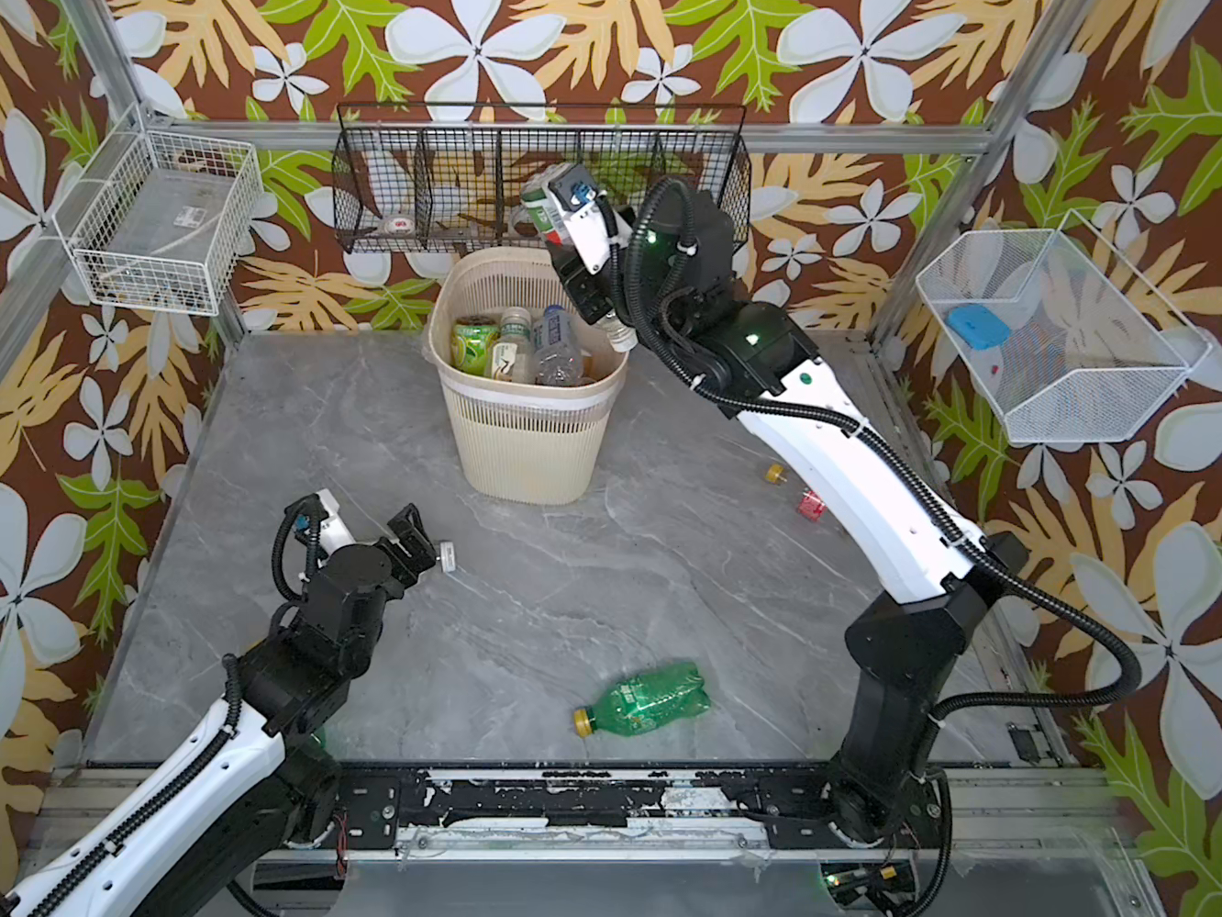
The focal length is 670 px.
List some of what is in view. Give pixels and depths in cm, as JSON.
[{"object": "white wire basket", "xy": [160, 218], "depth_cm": 87.0}, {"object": "white mesh basket", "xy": [1060, 341], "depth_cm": 83.4}, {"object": "blue object in basket", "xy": [975, 324], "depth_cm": 87.4}]
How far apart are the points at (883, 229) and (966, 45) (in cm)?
28.7
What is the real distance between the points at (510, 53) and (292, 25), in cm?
27.6
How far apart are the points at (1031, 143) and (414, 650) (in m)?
1.062
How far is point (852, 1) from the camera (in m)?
0.819
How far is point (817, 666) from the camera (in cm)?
86.9
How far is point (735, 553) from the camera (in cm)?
96.1
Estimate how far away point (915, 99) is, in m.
0.920
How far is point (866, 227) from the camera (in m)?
1.086
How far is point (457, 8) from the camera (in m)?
0.827
